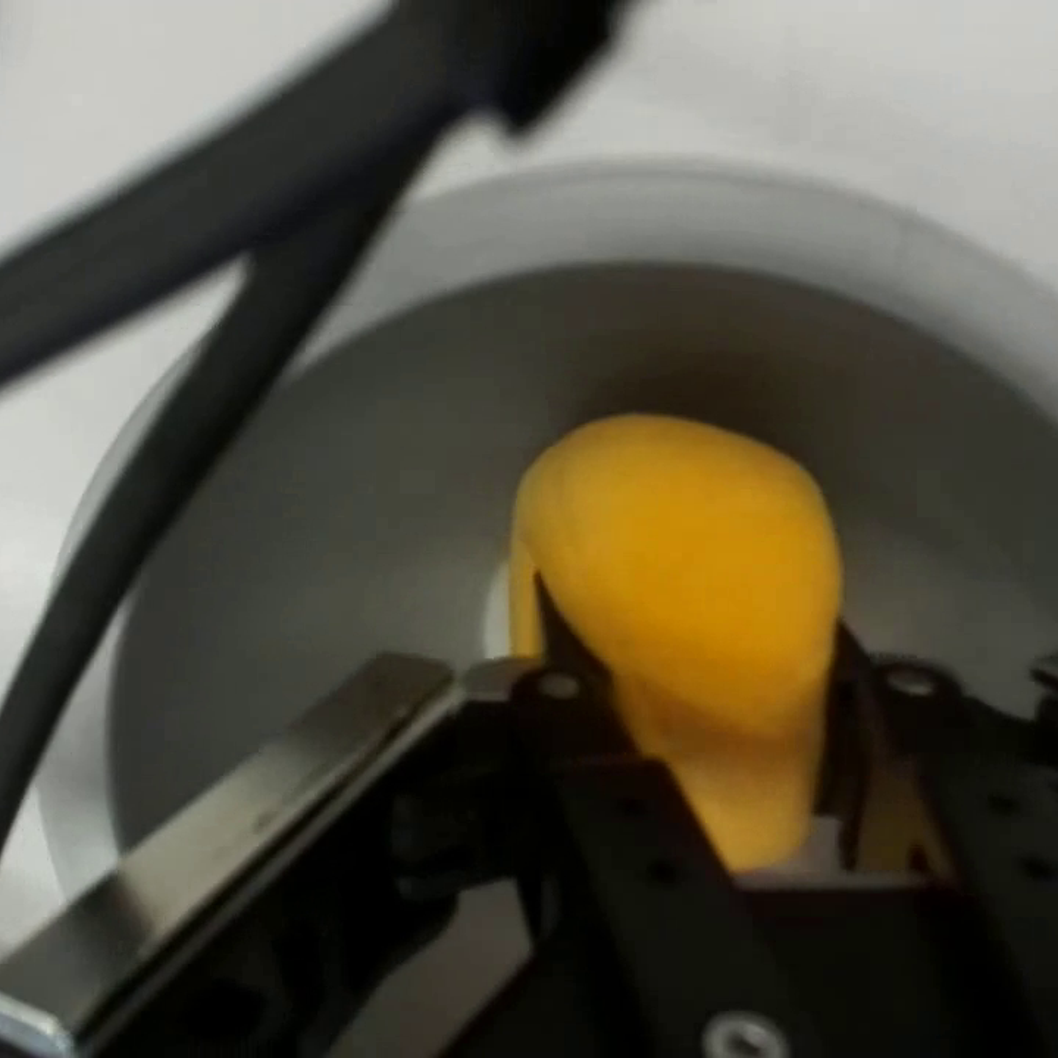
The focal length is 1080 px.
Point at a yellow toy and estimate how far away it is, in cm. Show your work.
Position in the image: (685, 529)
Endpoints: (510, 619), (831, 662)
Apparent span = √((831 - 510)² + (662 - 619)²) = 324 px
True span ≈ 4.1 cm
Distance = focal length · true span / apparent span = 1080 · 4.1 / 324 = 13.7 cm
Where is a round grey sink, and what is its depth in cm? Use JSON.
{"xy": [994, 440], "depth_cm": 13.2}
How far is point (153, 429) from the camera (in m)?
0.140
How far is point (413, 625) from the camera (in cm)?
15.4
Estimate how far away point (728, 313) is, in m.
0.134
